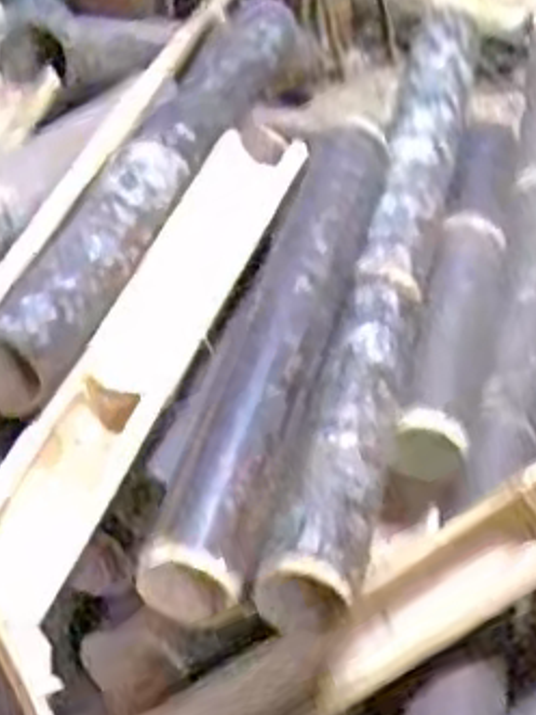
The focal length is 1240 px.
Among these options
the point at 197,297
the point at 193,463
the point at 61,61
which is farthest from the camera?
the point at 61,61

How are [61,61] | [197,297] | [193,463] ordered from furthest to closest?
[61,61] → [197,297] → [193,463]

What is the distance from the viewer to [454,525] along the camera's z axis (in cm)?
78.2

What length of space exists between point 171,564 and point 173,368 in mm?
180

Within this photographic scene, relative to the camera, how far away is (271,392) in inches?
29.99

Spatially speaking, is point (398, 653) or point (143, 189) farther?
point (143, 189)

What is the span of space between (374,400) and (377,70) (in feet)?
2.754

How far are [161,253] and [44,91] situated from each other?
210 mm

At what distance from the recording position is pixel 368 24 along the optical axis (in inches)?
60.34

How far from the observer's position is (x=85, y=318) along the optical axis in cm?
79.8

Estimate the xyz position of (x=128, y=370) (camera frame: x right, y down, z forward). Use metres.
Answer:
(-0.089, 0.009, 0.789)

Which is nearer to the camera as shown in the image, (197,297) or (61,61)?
(197,297)

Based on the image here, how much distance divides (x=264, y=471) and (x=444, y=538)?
141 millimetres

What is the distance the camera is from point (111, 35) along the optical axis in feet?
3.448

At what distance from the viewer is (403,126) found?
1.065 metres

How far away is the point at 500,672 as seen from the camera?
76.3cm

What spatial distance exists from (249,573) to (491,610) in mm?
174

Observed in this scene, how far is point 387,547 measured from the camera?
2.551 feet

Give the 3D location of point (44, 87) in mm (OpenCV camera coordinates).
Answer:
(-175, -209, 997)

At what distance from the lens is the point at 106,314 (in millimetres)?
817

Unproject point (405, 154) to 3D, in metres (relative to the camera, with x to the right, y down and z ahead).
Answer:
(0.108, -0.158, 1.007)

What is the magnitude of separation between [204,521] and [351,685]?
157 mm

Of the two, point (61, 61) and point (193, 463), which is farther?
point (61, 61)
